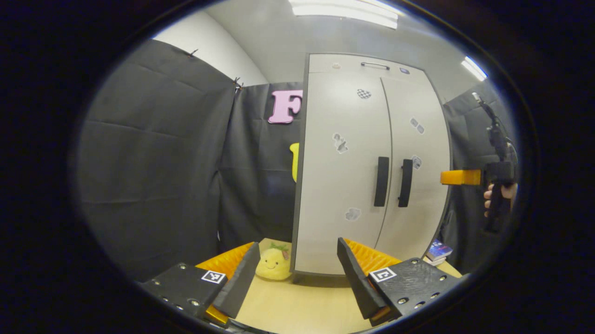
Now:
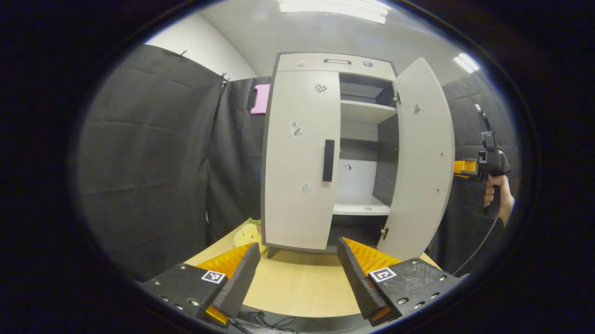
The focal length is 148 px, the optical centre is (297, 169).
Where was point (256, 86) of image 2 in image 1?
[274, 92]
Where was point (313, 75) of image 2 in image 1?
[353, 79]
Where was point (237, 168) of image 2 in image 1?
[253, 183]
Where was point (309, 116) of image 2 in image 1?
[355, 127]
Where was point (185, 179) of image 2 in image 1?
[194, 193]
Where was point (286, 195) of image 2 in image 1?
[327, 223]
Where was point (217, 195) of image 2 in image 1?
[230, 212]
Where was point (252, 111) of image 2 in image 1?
[270, 120]
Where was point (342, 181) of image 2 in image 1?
hidden
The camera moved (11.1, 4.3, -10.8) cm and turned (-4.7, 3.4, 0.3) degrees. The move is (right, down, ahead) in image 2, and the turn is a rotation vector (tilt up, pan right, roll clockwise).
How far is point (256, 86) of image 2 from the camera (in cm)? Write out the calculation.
In image 1: (274, 92)
Lens distortion: too large to triangulate
Depth by eye ≈ 117.7 cm
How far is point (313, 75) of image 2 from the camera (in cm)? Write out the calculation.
In image 1: (353, 79)
Lens distortion: too large to triangulate
Depth by eye ≈ 51.6 cm
